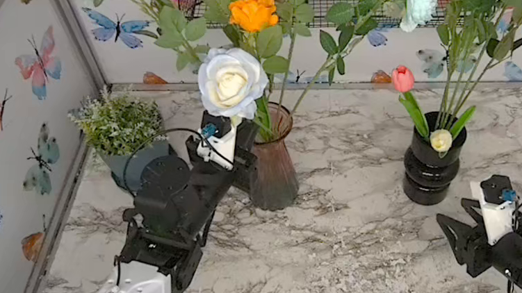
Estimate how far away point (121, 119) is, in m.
0.945
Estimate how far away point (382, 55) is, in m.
1.197
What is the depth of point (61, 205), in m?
1.088
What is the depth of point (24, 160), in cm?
100.0
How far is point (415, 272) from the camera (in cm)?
94.0
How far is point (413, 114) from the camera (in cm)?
89.6
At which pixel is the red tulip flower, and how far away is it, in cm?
(404, 79), 82.3 cm
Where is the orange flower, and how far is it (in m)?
(254, 13), 0.814 m
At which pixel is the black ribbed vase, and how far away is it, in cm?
(434, 152), 78.8 cm
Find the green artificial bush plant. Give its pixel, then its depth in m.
(118, 125), 0.934 m
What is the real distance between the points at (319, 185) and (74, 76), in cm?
59.4
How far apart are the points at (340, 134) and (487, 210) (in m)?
0.494
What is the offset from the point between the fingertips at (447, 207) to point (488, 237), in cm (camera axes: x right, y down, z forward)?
3.2, 2.7, -9.9
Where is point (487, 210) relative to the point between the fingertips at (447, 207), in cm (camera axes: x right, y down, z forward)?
2.8, -1.2, -10.9
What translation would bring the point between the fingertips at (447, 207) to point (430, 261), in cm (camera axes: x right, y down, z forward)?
0.3, 11.8, 14.7
